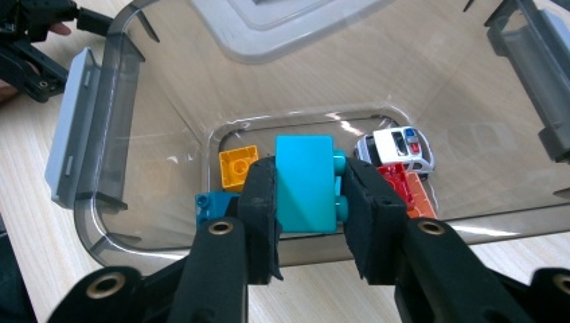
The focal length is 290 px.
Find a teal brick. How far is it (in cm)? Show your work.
Position in the image: (305, 182)
Edge pixels: (310, 134), (312, 232)
Apparent size = sqrt((312 - 310)^2 + (232 - 134)^2) = 98 px
Actual size ≈ 3.5 cm
Distance from the camera = focal length * actual size / apparent size = 290 * 3.5 / 98 = 10.4 cm
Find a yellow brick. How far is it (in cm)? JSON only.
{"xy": [238, 164], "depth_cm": 24.7}
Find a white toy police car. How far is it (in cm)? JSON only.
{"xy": [402, 150], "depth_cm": 22.2}
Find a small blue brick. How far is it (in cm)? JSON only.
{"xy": [210, 202], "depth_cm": 21.6}
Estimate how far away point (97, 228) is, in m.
0.120
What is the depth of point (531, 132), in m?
0.161
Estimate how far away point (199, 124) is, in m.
0.263
